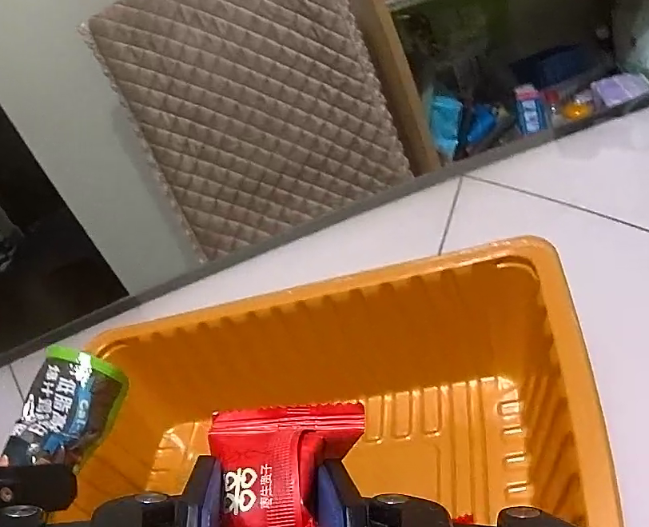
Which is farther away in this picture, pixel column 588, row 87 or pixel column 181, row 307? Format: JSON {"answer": "pixel column 588, row 87"}
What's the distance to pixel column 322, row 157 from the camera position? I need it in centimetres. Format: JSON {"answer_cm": 105.7}
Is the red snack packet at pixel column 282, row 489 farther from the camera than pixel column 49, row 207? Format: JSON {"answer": false}
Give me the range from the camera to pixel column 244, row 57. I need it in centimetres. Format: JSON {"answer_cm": 96.1}
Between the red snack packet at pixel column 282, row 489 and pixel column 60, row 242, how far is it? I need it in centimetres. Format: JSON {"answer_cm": 285.8}
